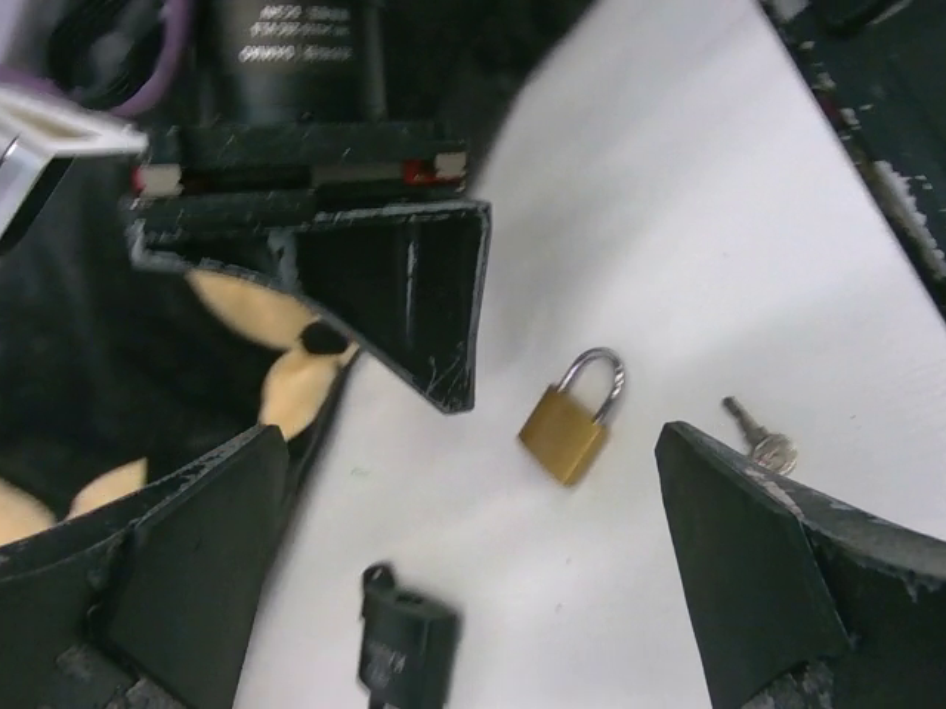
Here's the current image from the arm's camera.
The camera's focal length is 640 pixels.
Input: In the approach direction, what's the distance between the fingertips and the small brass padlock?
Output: 7.0 centimetres
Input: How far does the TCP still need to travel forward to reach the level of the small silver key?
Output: 3.4 centimetres
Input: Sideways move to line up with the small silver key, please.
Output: 10.4 centimetres to the right
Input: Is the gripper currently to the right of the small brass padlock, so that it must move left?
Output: no
